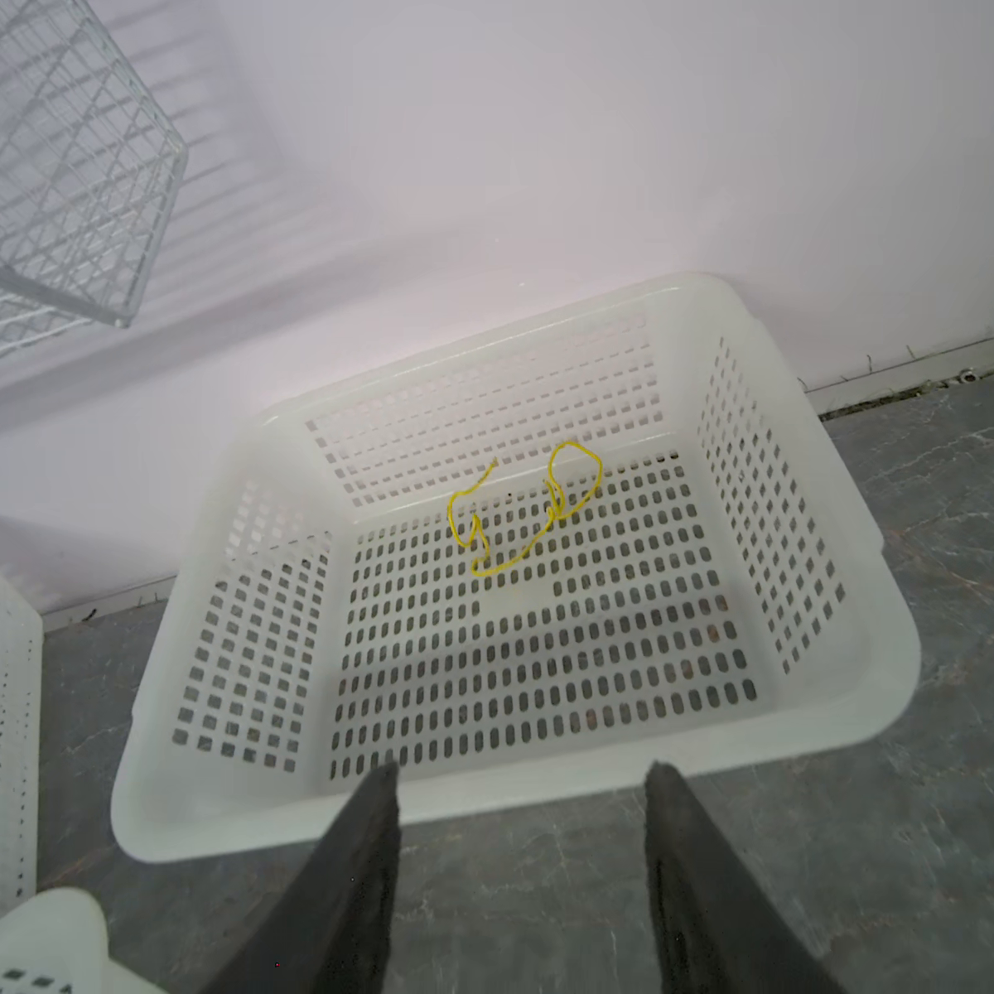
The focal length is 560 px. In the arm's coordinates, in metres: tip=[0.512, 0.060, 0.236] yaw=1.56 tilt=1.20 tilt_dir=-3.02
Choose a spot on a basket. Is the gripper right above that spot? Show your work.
Basket: pixel (879, 688)
Going straight down, the gripper lands at: (671, 916)
Gap right in the image ≈ 0.090 m
Gap up in the image ≈ 0.049 m
Image right, in the arm's axes = (cos(yaw), sin(yaw)) = (cos(1.56), sin(1.56)) = (0.011, 1.000)
Image up, in the arm's axes = (-sin(yaw), cos(yaw)) = (-1.000, 0.011)
Move = gap right · image right + gap up · image up = 0.090 · (0.011, 1.000) + 0.049 · (-1.000, 0.011) = (-0.048, 0.091) m
Goal = tip + move = (0.512, 0.060) + (-0.048, 0.091) = (0.464, 0.151) m
Distance to move = √((-0.048)² + 0.091²) = 0.103 m
Lined up (within 0.02 m)? 0.103 ≥ 0.02, so no
